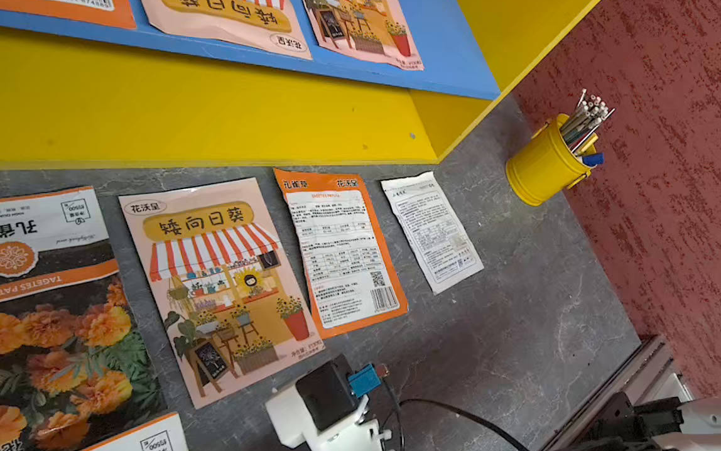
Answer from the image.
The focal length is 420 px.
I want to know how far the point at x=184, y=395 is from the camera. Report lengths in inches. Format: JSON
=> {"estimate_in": 14}
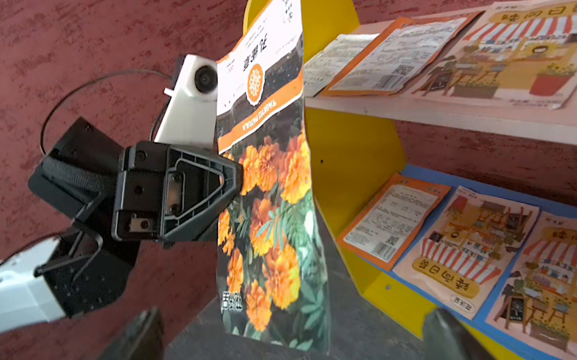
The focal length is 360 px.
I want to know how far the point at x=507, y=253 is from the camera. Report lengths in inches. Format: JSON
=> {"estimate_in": 18}
